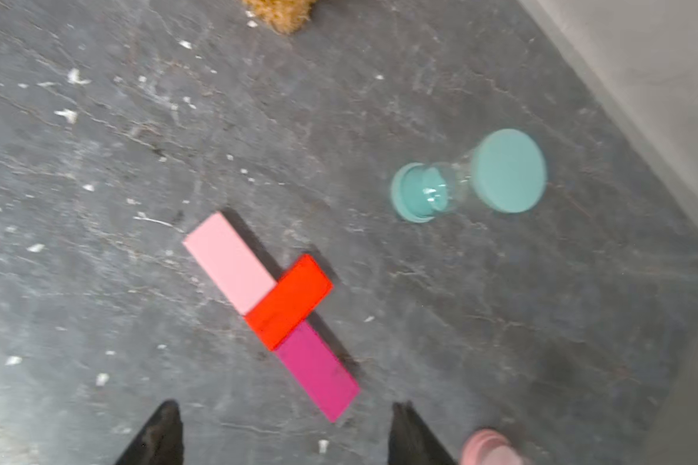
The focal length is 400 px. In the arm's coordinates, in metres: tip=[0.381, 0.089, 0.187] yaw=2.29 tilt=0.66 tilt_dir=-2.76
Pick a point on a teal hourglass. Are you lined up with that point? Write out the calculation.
Teal hourglass: pixel (468, 181)
Spot straight below the gripper: (227, 318)
Gap right in the image ≈ 0.129 m
Gap up in the image ≈ 0.079 m
Image right, in the arm's axes = (cos(yaw), sin(yaw)) = (cos(2.29), sin(2.29)) = (-0.659, 0.752)
Image up, in the arm's axes = (-sin(yaw), cos(yaw)) = (-0.752, -0.659)
Move = gap right × image right + gap up × image up = 0.129 × (-0.659, 0.752) + 0.079 × (-0.752, -0.659) = (-0.144, 0.045) m
Target = tip + move = (0.381, 0.089) + (-0.144, 0.045) = (0.237, 0.134) m
Distance to move = √((-0.144)² + 0.045²) = 0.151 m
Lined up (within 0.02 m)? 0.151 ≥ 0.02, so no
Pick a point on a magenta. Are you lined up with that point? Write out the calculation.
Magenta: pixel (316, 372)
Spot straight below the gripper: (227, 318)
Gap right in the image ≈ 0.058 m
Gap up in the image ≈ -0.032 m
Image right, in the arm's axes = (cos(yaw), sin(yaw)) = (cos(2.29), sin(2.29)) = (-0.659, 0.752)
Image up, in the arm's axes = (-sin(yaw), cos(yaw)) = (-0.752, -0.659)
Move = gap right × image right + gap up × image up = 0.058 × (-0.659, 0.752) + (-0.032) × (-0.752, -0.659) = (-0.014, 0.065) m
Target = tip + move = (0.381, 0.089) + (-0.014, 0.065) = (0.367, 0.154) m
Distance to move = √((-0.014)² + 0.065²) = 0.066 m
Lined up (within 0.02 m)? 0.066 ≥ 0.02, so no
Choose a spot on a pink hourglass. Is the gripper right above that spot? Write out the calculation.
Pink hourglass: pixel (498, 464)
Spot straight below the gripper: (227, 318)
Gap right in the image ≈ 0.193 m
Gap up in the image ≈ -0.096 m
Image right, in the arm's axes = (cos(yaw), sin(yaw)) = (cos(2.29), sin(2.29)) = (-0.659, 0.752)
Image up, in the arm's axes = (-sin(yaw), cos(yaw)) = (-0.752, -0.659)
Move = gap right × image right + gap up × image up = 0.193 × (-0.659, 0.752) + (-0.096) × (-0.752, -0.659) = (-0.055, 0.208) m
Target = tip + move = (0.381, 0.089) + (-0.055, 0.208) = (0.326, 0.297) m
Distance to move = √((-0.055)² + 0.208²) = 0.215 m
Lined up (within 0.02 m)? 0.215 ≥ 0.02, so no
